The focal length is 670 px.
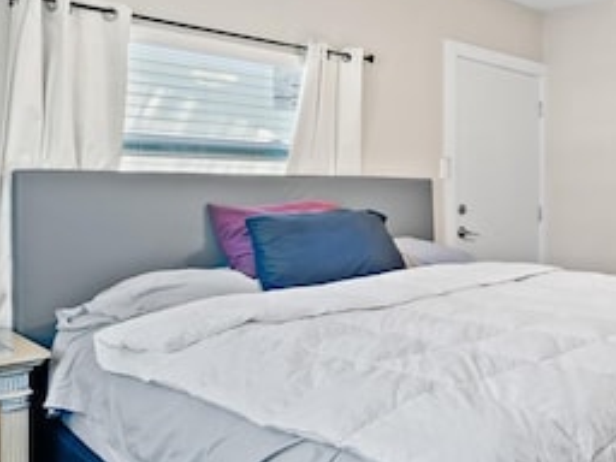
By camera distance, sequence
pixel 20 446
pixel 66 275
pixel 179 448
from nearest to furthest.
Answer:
pixel 179 448, pixel 20 446, pixel 66 275

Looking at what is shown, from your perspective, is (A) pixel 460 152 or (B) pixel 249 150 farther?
(A) pixel 460 152

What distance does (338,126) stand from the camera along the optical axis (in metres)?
3.32

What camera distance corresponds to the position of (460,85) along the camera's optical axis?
3953 mm

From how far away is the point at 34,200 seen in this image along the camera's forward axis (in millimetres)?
2505

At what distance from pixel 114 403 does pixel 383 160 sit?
215 centimetres

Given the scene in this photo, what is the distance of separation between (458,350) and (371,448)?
0.53m

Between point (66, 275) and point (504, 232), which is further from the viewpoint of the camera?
point (504, 232)

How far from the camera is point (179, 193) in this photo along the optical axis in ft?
9.23

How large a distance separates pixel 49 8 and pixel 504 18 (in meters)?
2.80

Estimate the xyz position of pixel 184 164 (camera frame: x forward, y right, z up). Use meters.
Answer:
(3.00, -0.49, 0.29)

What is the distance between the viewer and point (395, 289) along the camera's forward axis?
2219 millimetres

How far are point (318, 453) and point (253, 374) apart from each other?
1.16 ft

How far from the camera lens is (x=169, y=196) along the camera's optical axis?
2.79 meters

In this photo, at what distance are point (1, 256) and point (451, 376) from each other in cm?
177

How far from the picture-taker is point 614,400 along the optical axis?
45.6 inches

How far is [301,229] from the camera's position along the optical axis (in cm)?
261

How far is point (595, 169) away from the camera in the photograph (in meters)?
4.20

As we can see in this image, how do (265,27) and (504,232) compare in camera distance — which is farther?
(504,232)

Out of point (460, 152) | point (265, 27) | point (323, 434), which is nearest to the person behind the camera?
point (323, 434)

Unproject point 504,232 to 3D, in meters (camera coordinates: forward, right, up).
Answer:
(4.24, 1.31, -0.01)

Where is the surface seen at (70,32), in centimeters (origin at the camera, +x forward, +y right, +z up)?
(259, -81, 72)

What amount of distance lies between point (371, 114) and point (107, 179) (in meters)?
1.46
